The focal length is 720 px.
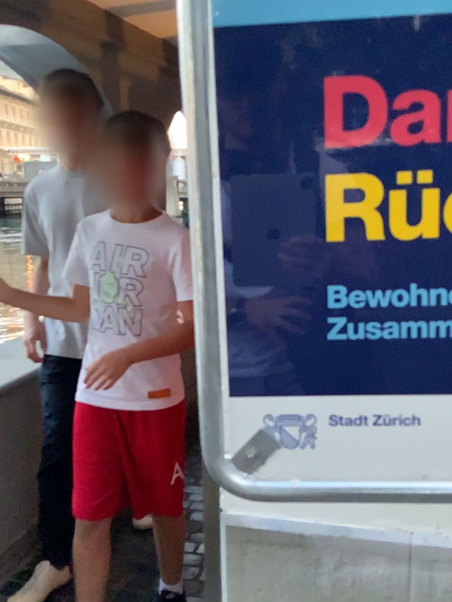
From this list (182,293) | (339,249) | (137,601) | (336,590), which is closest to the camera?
(339,249)

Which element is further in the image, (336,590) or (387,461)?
(336,590)

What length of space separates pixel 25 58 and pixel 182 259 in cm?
153

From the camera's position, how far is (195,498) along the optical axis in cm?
162

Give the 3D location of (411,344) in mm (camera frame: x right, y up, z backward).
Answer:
(201, -48, -775)

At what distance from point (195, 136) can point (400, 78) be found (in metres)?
0.22

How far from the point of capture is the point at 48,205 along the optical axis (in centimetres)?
254

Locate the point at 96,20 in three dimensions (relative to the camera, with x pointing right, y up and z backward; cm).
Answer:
(-59, 127, -333)

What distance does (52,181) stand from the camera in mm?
2534

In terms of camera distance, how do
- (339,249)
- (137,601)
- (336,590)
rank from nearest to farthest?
(339,249) → (336,590) → (137,601)

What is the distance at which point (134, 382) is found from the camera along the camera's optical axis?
2.00 meters

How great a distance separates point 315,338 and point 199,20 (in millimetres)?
352

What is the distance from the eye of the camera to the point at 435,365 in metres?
0.77

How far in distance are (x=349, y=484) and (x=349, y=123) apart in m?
0.39

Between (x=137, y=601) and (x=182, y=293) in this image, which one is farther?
(x=137, y=601)

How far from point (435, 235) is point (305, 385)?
214mm

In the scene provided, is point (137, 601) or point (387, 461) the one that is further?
point (137, 601)

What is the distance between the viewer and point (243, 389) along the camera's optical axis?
80 centimetres

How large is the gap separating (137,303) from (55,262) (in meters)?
0.66

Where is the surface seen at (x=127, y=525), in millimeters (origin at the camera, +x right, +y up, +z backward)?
(-311, -711, -2279)

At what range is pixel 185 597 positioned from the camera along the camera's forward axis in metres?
2.14

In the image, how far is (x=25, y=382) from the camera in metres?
2.71

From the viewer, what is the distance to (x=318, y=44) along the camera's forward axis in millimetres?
734
